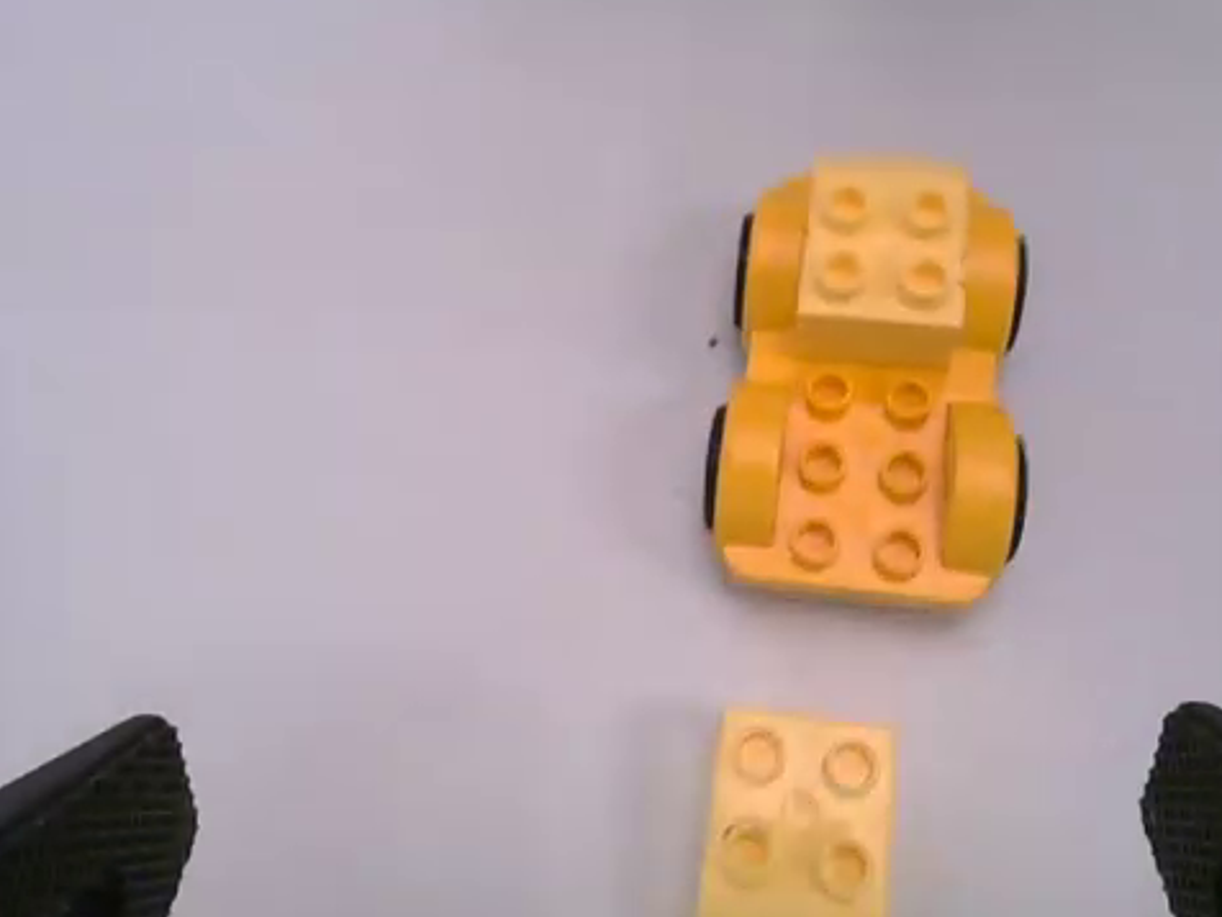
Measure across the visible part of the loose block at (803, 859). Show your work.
True size ≈ 3.1 cm
Edge pixels: (705, 847), (888, 871)
Apparent size = √((888 − 705)² + (871 − 847)²) = 185 px
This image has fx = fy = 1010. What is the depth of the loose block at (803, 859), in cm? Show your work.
Depth = focal length × true size / apparent size = 1010 × 3.1 / 185 = 16.9 cm
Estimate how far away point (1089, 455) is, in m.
0.218
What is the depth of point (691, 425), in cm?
22.9
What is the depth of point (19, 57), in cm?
29.8
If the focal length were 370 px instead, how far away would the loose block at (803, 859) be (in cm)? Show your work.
Depth = focal length × true size / apparent size = 370 × 3.1 / 185 = 6.2 cm
